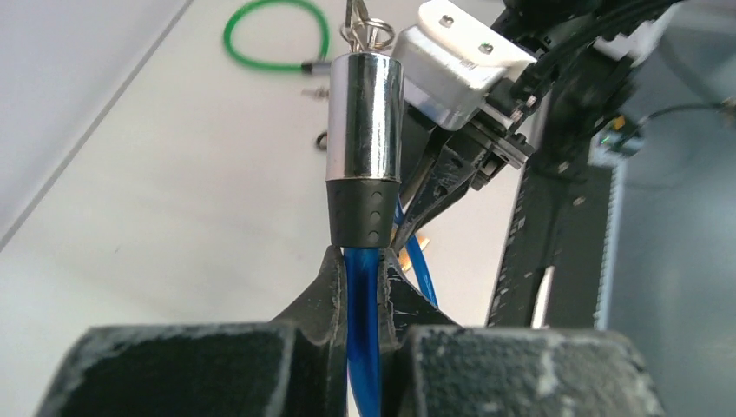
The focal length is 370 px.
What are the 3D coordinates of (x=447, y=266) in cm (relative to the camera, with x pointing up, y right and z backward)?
(-7.5, 10.3, -49.5)

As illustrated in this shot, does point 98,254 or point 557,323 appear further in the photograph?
point 98,254

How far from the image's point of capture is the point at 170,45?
0.71m

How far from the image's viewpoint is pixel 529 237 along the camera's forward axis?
1.638ft

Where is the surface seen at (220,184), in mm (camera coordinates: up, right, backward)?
(39, -232, -576)

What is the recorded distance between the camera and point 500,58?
0.14 meters

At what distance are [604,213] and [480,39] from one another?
0.45 metres

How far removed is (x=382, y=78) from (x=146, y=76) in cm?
73.9

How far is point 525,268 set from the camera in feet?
1.58

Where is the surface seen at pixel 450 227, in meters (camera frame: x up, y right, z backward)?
(-0.024, 0.111, -0.518)

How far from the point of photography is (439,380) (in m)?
0.03

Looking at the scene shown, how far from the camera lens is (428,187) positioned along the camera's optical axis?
0.781 ft

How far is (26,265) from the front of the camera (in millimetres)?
548

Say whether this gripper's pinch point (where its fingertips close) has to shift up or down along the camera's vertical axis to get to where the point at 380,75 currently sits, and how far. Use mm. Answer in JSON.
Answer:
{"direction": "up", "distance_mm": 58}

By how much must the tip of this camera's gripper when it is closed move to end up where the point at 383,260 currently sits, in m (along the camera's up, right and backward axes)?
(0.001, 0.006, 0.025)

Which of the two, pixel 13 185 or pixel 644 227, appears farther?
pixel 13 185

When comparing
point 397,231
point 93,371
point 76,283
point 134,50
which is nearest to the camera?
point 93,371

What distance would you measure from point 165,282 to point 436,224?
38.7cm

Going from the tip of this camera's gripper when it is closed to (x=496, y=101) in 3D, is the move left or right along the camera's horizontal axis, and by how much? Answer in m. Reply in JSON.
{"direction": "right", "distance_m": 0.054}

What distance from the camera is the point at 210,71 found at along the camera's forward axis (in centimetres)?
67.5

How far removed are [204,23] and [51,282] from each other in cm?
52.7

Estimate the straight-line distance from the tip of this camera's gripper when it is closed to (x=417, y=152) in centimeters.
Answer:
9.7

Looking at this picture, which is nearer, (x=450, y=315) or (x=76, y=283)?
(x=450, y=315)

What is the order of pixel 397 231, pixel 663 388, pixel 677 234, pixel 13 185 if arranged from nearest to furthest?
pixel 397 231 < pixel 663 388 < pixel 677 234 < pixel 13 185

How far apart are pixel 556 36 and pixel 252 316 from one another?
451 millimetres

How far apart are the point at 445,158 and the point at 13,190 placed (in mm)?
701

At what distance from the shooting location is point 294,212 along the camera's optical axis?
546mm
